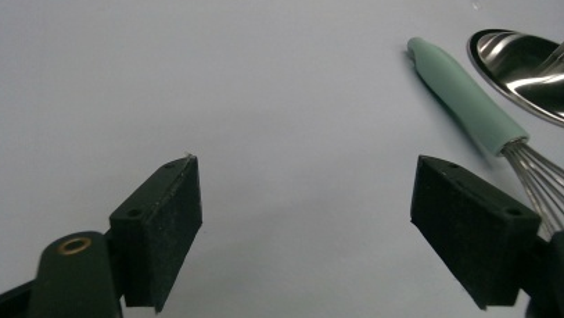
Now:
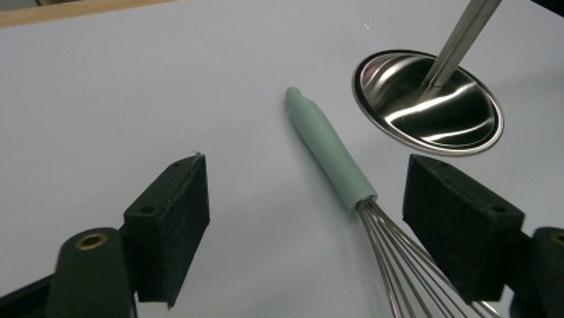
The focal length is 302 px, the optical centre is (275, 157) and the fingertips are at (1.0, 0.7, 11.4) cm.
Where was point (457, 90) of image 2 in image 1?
out of view
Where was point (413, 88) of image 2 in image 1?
[539, 59]
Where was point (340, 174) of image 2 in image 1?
[482, 115]
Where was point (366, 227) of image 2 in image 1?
[517, 170]
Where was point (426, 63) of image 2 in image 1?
[545, 40]
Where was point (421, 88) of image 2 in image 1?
[548, 61]
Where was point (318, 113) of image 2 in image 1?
[448, 57]
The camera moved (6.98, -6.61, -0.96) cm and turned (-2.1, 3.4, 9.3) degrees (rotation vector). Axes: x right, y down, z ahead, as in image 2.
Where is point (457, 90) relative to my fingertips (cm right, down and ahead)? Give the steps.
Same point in image 1: out of view, so can't triangulate
Depth: about 29.6 cm
Right of the camera: about 18.0 cm
Down from the camera: about -6.6 cm
Offset = (right, down, depth) - fingertips = (18.0, -6.6, 29.6) - (1.0, 0.7, 11.4) = (17.0, -7.3, 18.2) cm
If I closed now, would that point be between the fingertips? no
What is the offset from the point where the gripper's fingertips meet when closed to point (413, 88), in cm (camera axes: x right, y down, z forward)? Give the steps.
Same point in image 1: (539, 59)
Lens distortion: small
Without the rotation = (539, 59) rotated by (2.1, -3.4, -9.3) degrees = (493, 13)
Disparity in x = 493 - 413 = 80 px
Pixels from centre = 493 - 275 = 218 px
Depth = (focal length * move right - pixels from centre * move ahead) / disparity = (302 * 6.98 - 218 * (-0.96)) / 80 = (2107.96 - (-209.28)) / 80 = 2317.24 / 80 = 29.0 cm
Right of the camera = (x - centre x) * depth / focal length = (413 - 275) * 29.0 / 302 = 13.3 cm
Down from the camera = (y - centre y) * depth / focal length = (88 - 157) * 29.0 / 302 = -6.6 cm
Offset = (right, down, depth) - fingertips = (13.3, -6.6, 29.0) - (1.0, 0.7, 11.4) = (12.3, -7.3, 17.6) cm
If I closed now, would that point be between the fingertips? no
